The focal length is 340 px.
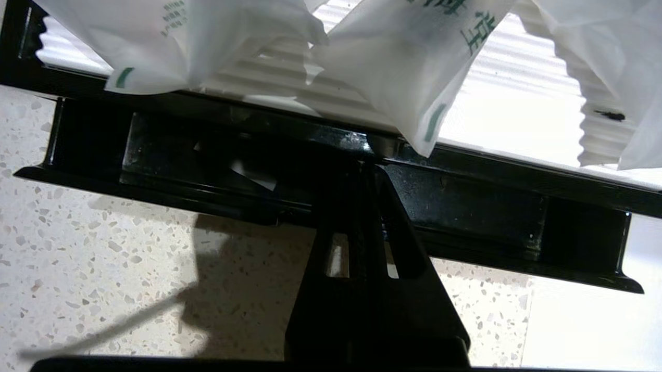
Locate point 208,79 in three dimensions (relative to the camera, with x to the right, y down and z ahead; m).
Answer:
(-0.035, -0.031, 0.097)

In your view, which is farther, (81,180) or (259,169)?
(259,169)

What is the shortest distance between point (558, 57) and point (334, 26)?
0.232 ft

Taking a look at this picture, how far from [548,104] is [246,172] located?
0.116 m

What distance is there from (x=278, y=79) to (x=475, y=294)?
144mm

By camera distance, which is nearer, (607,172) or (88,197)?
(607,172)

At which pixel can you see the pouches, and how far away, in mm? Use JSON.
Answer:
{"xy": [410, 66], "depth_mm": 83}

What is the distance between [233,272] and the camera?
0.166 m

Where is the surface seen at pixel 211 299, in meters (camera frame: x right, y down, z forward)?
(-0.059, 0.056, 0.165)

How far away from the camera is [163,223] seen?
0.540 feet

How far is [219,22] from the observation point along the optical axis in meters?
0.089

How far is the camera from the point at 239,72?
0.098m

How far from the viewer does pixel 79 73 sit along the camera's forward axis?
0.328 feet

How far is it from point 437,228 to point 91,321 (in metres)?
0.172

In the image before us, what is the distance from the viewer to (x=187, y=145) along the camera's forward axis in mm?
150

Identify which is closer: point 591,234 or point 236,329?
point 591,234

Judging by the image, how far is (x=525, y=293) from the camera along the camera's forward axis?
0.173 metres

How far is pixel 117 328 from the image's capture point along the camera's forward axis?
0.163 m
